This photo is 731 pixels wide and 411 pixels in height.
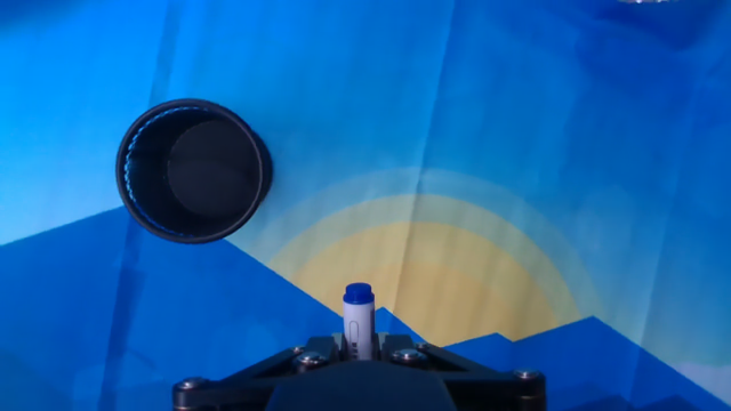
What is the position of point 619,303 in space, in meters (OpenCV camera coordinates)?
(0.223, 0.091, 0.461)

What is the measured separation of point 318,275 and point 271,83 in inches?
6.33

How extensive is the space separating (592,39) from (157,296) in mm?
419

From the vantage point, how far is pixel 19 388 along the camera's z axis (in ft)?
1.33

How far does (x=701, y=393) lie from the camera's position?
47.7 centimetres

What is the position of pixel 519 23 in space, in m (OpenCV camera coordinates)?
(0.126, -0.148, 0.434)

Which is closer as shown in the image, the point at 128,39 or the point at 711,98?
the point at 128,39

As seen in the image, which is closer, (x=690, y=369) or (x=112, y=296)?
(x=112, y=296)

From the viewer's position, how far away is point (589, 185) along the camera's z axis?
0.45 m

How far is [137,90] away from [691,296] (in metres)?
0.51

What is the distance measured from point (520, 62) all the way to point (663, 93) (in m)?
0.13

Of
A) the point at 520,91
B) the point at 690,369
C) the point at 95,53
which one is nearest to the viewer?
the point at 95,53

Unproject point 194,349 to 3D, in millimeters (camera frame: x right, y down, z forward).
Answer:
(-141, 121, 420)

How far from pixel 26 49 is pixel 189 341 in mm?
257

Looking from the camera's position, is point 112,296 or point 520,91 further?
point 520,91

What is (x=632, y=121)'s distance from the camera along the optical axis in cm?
45.1

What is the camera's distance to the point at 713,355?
0.48 meters

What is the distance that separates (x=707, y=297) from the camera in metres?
0.47

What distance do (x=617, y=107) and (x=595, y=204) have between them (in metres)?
0.09

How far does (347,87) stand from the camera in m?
0.42

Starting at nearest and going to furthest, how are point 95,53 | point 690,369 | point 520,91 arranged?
point 95,53, point 520,91, point 690,369

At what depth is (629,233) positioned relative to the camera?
45.8cm

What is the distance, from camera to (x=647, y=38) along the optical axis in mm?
445
